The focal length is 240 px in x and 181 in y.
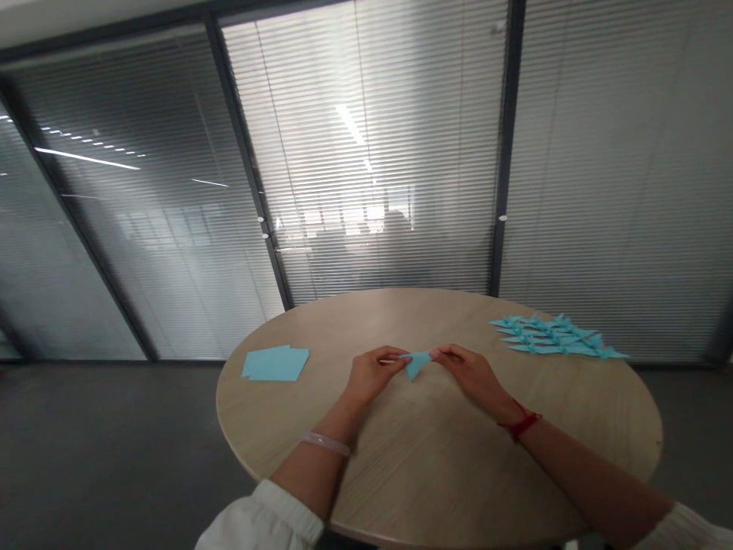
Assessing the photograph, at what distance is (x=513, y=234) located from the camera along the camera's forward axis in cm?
114.4

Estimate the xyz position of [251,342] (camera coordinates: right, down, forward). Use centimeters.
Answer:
(-31.0, 24.1, 64.2)

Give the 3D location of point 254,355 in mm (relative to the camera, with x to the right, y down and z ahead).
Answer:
(-269, 257, 575)

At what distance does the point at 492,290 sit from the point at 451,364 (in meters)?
1.047

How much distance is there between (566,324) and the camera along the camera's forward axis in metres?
0.615

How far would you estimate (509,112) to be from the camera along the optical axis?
93.0 cm

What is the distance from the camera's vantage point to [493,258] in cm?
119.6

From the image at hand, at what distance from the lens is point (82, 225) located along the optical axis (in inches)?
54.13

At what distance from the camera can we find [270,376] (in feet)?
1.615

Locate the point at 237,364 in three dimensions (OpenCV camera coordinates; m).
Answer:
(-0.293, 0.269, 0.540)

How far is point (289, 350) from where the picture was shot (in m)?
0.589

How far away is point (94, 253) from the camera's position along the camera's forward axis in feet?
4.722

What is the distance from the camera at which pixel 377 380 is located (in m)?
0.363
